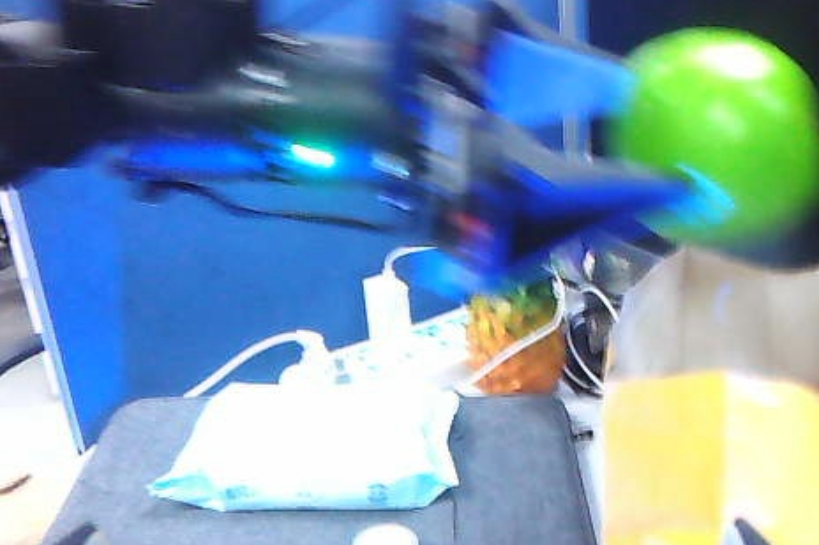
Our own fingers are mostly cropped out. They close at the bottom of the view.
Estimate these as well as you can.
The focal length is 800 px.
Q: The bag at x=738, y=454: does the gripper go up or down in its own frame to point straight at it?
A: Down
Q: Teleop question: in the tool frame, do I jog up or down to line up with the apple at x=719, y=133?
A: Down
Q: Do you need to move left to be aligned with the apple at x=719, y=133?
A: No
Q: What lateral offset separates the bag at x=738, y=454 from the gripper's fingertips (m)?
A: 0.097 m to the right
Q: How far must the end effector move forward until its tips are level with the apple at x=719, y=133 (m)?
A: 0.205 m
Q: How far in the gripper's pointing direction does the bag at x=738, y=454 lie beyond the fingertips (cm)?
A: 14.7 cm
